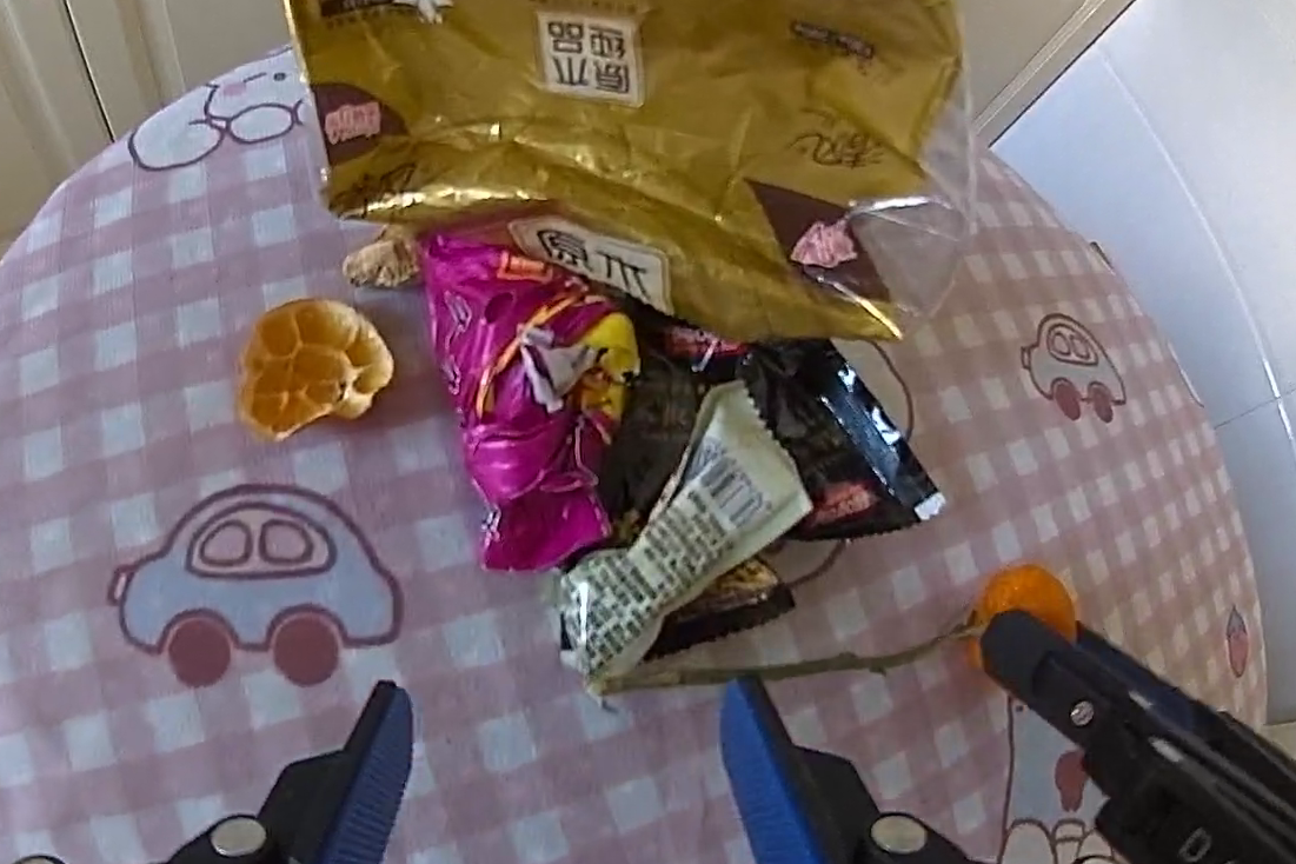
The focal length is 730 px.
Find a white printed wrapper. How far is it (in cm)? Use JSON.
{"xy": [677, 576], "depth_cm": 14.8}
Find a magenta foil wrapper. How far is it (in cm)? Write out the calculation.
Position in the image: (520, 410)
Endpoints: (454, 410), (637, 369)
Size in the image = √((637 - 454)² + (410 - 369)²) = 188 px
Actual size ≈ 4.1 cm
Distance from the camera = focal length × actual size / size in the image = 730 × 4.1 / 188 = 15.9 cm
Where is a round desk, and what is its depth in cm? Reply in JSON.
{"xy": [2, 576], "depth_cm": 14.0}
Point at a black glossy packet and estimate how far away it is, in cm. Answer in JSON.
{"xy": [842, 444], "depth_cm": 18.2}
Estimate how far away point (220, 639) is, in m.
0.15
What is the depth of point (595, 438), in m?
0.16
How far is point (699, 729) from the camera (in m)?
0.17
